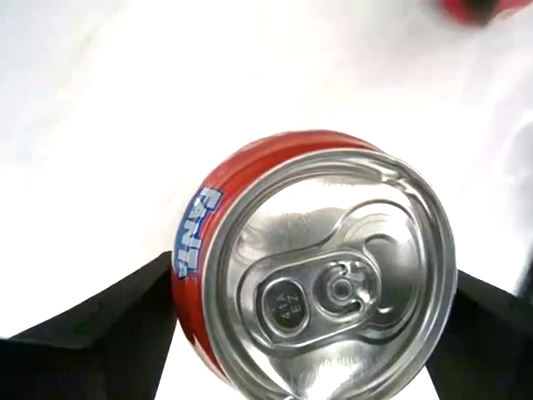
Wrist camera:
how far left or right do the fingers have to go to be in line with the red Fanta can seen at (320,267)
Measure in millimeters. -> right: 4mm
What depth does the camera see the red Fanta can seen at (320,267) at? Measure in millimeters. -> 72mm
